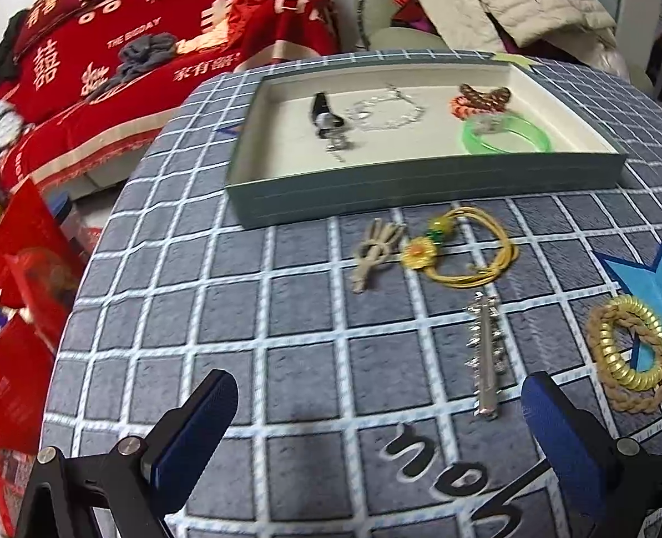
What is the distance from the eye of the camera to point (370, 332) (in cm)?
15.9

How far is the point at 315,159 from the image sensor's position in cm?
25.5

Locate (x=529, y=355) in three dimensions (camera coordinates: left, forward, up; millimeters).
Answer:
(-92, 137, -41)

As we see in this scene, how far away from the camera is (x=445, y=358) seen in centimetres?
14.5

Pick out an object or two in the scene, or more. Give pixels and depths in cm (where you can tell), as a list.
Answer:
- red-covered sofa [154, 45]: 104.5 cm
- gold coil hair tie [631, 344]
- clear bead bracelet [389, 115]
- silver hair clip [486, 355]: 14.1 cm
- grey checked cloth [275, 340]: 16.4 cm
- green bangle [506, 133]

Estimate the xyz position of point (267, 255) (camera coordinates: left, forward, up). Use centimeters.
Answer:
(3.8, 20.1, 0.8)

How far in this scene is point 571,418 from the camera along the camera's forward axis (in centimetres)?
6.9

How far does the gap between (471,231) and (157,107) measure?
1.111m

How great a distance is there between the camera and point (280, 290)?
0.600ft

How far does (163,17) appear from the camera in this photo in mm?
1118

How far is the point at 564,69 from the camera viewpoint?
401 mm

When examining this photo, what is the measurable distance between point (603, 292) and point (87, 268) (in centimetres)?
35.5

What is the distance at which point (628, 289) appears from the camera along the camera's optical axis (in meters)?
0.146

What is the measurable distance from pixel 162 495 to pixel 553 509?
0.139m

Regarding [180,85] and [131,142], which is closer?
[180,85]

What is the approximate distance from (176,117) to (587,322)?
452 millimetres

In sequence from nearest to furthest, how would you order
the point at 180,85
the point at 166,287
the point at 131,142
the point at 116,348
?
the point at 116,348, the point at 166,287, the point at 180,85, the point at 131,142

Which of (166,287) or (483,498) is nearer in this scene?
(483,498)
